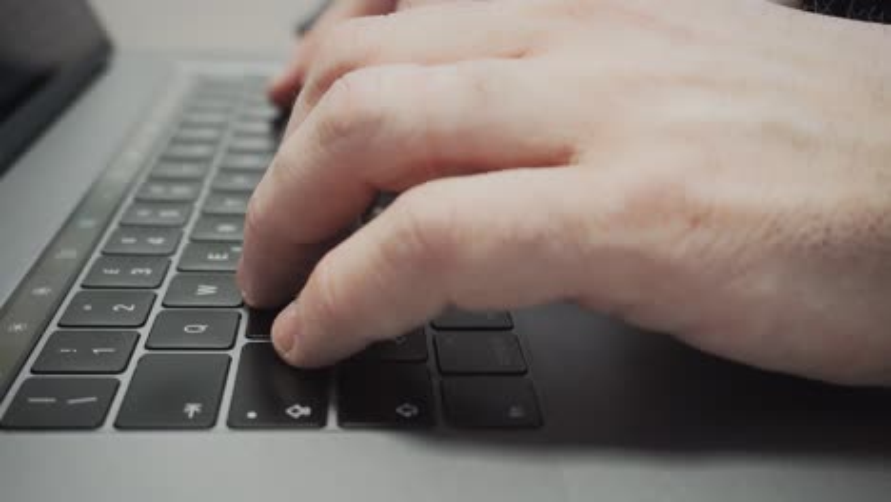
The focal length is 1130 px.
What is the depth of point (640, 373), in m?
0.197
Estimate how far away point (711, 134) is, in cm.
18.9
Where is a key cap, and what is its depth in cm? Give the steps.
Location: (174, 392)
Endpoints: (118, 413), (227, 371)
Apparent size = √((227 − 118)² + (413 − 371)²) = 117 px
Real size ≈ 1.9 cm
Depth = focal length × real size ÷ apparent size = 1130 × 1.9 ÷ 117 = 18.4 cm
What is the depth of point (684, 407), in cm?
19.0
